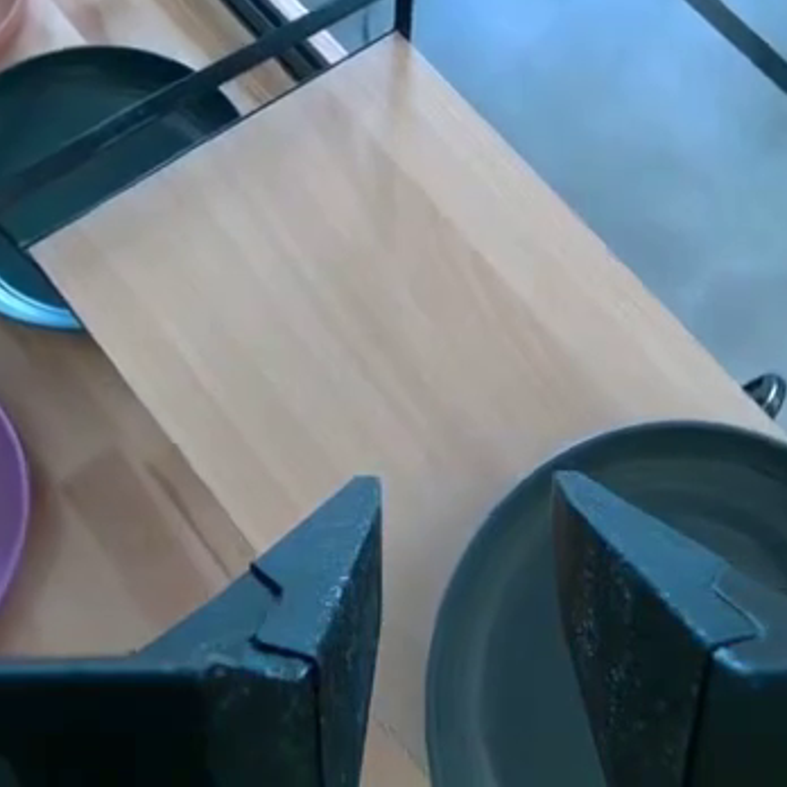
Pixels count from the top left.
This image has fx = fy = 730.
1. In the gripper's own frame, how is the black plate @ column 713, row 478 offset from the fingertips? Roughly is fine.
Using the gripper's own axes, the move from the fingertips to the black plate @ column 713, row 478 is 10 cm to the right, 7 cm down and 13 cm forward.
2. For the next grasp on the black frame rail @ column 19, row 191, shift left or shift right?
Pretty sure it's left.
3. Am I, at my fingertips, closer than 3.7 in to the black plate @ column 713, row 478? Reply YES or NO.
NO
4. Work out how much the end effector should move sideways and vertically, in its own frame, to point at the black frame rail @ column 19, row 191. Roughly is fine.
You'd move 15 cm to the left and 3 cm up.
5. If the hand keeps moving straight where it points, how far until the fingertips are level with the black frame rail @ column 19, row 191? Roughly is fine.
About 18 cm along the axis.
